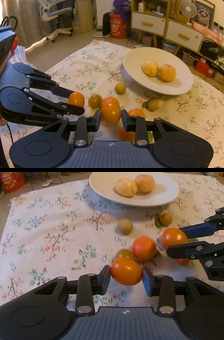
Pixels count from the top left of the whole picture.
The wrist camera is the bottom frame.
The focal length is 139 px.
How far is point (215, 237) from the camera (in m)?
0.260
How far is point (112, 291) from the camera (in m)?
0.183
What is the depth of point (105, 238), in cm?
24.2
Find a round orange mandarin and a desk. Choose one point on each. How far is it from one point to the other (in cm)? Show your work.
Round orange mandarin: at (144, 249), depth ≈ 20.3 cm
Desk: at (46, 225), depth ≈ 24.1 cm
Offset across the image ≈ 18.8 cm
Depth offset = 24.1 − 20.3 = 3.8 cm
Straight-line distance = √(offset across the image² + depth offset²) = √(18.8² + 3.8²) = 19.2 cm
